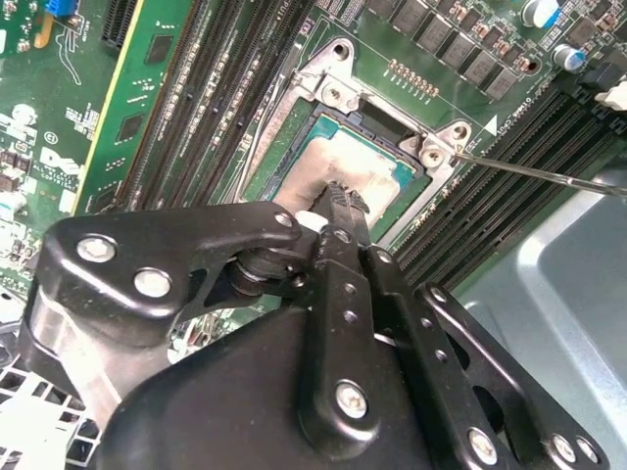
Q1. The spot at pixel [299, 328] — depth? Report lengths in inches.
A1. approx. 3.2 inches

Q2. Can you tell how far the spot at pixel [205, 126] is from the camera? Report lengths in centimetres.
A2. approx. 15.1 centimetres

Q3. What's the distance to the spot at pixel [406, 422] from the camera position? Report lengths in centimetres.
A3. approx. 7.2 centimetres

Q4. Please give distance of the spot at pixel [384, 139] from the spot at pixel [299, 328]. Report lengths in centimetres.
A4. approx. 9.9 centimetres

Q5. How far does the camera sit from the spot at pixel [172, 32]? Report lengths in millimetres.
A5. approx. 124 millimetres

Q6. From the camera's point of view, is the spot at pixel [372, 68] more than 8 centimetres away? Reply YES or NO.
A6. YES

